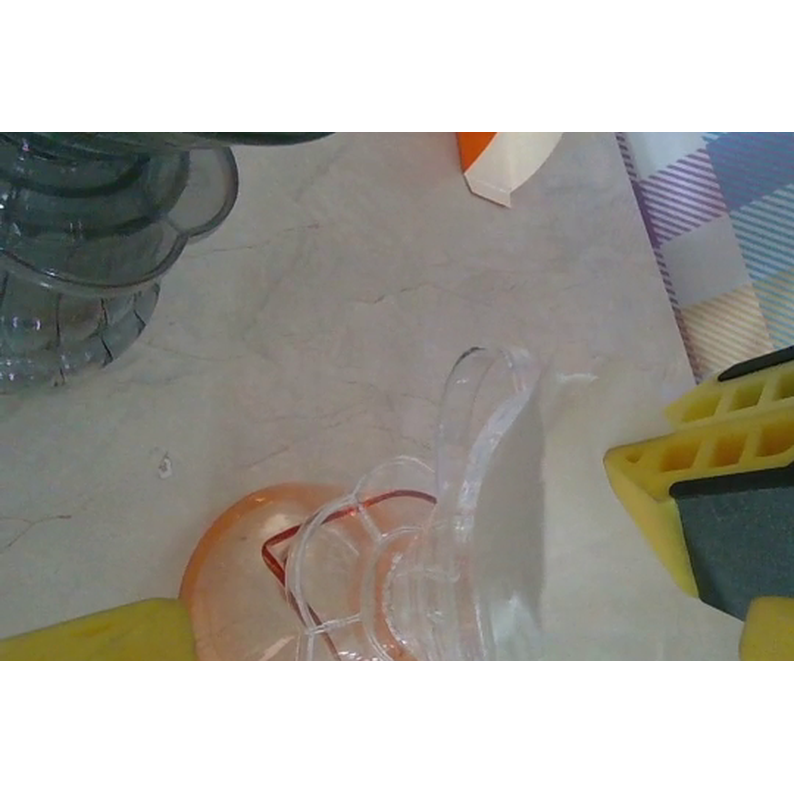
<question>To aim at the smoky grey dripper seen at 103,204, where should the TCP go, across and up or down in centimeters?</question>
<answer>To center the smoky grey dripper seen at 103,204 on the tool axis, the gripper moves 9.1 cm left and 5.6 cm up.</answer>
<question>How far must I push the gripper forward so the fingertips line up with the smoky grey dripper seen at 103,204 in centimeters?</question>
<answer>The along-axis distance from the fingertips to the smoky grey dripper seen at 103,204 works out to 8.5 cm.</answer>
